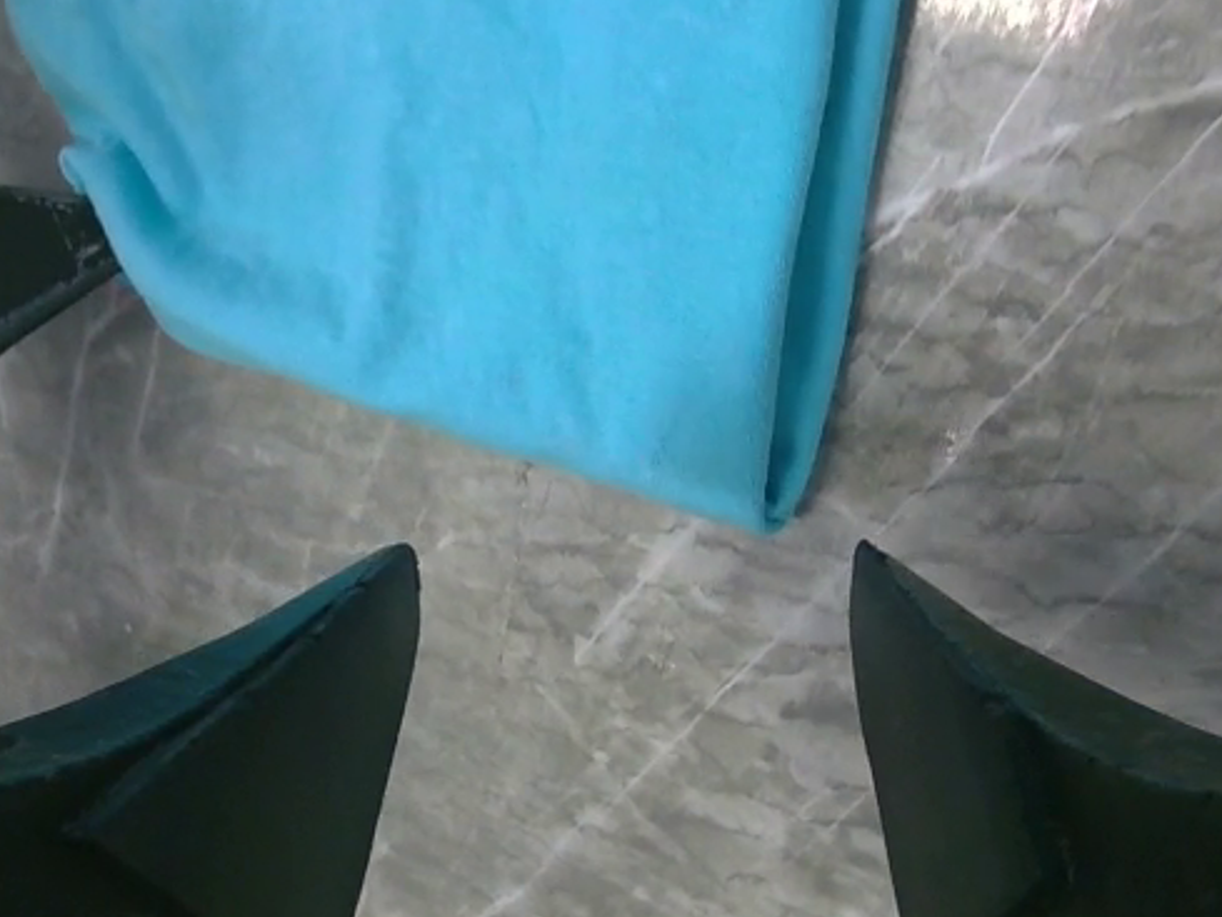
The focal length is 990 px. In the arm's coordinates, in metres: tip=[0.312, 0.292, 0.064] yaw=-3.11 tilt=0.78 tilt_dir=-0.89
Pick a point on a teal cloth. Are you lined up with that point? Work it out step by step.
Teal cloth: at (486, 148)
Going straight down, the gripper lands at: (737, 504)
Offset right in the image ≈ -0.054 m
Offset up in the image ≈ 0.062 m
Image right, in the arm's axes = (cos(yaw), sin(yaw)) = (cos(-3.11), sin(-3.11)) = (-1.000, -0.032)
Image up, in the arm's axes = (-sin(yaw), cos(yaw)) = (0.032, -1.000)
Move = offset right * image right + offset up * image up = -0.054 * (-1.000, -0.032) + 0.062 * (0.032, -1.000) = (0.056, -0.060) m
Goal = tip + move = (0.312, 0.292) + (0.056, -0.060) = (0.368, 0.232) m
Distance to move = sqrt(0.056^2 + (-0.060)^2) = 0.082 m
Lined up (within 0.02 m)? 0.082 >= 0.02, so no
